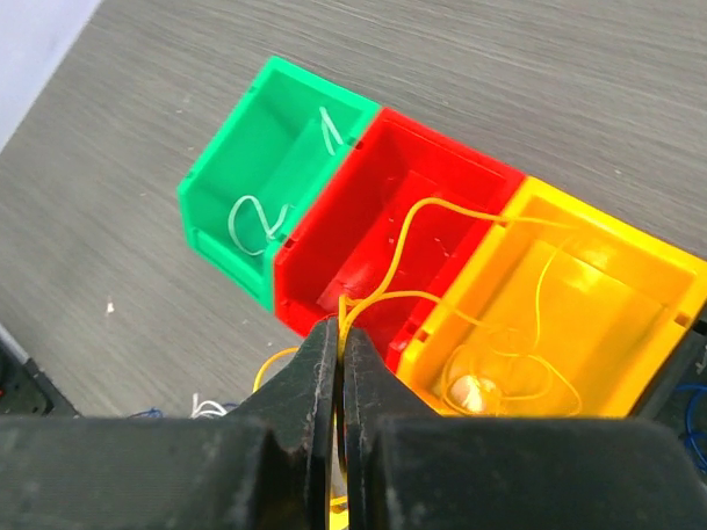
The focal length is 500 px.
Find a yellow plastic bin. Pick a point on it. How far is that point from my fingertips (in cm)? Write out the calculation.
Where the fingertips would meet: at (339, 336), depth ≈ 14.9 cm
Yellow plastic bin: at (622, 287), depth ≈ 35.3 cm
Forward = object depth - fingertip depth = 35.3 - 14.9 = 20.4 cm
Right of the fingertips ≈ 19.6 cm
Down from the fingertips ≈ -1.2 cm
Distance = √(forward² + right² + down²) = √(20.4² + 19.6² + (-1.2)²) = 28.3 cm
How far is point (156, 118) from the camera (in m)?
0.570
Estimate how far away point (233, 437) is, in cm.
3.5
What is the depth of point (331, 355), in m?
0.115
